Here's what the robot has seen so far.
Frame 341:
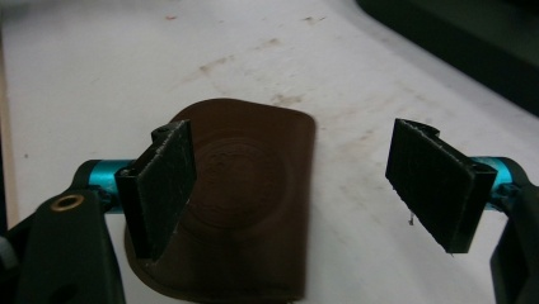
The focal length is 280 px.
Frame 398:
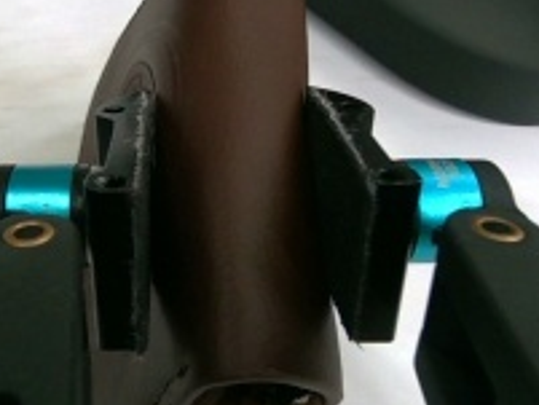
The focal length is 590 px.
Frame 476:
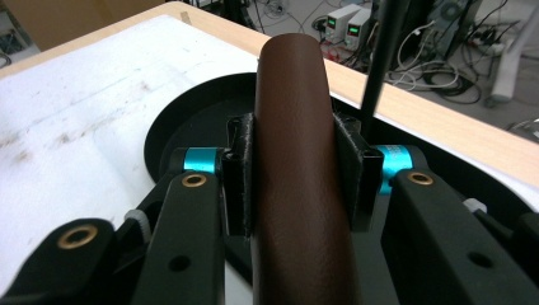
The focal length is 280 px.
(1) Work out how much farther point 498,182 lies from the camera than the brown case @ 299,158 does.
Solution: It's 8.2 centimeters deeper.
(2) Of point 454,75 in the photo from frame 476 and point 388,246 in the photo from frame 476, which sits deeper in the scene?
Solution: It would be point 454,75 in the photo from frame 476.
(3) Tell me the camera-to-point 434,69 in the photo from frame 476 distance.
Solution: It's about 134.2 centimeters away.
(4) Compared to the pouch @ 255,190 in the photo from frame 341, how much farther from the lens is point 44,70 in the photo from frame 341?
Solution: Looks like 8.7 centimeters.
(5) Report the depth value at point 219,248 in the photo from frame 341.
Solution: Somewhere near 12.4 centimeters.
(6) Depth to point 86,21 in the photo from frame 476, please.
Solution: Around 83.7 centimeters.
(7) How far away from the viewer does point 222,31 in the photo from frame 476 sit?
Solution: Roughly 42.9 centimeters from the viewpoint.
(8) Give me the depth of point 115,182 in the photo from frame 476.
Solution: About 23.4 centimeters from the camera.
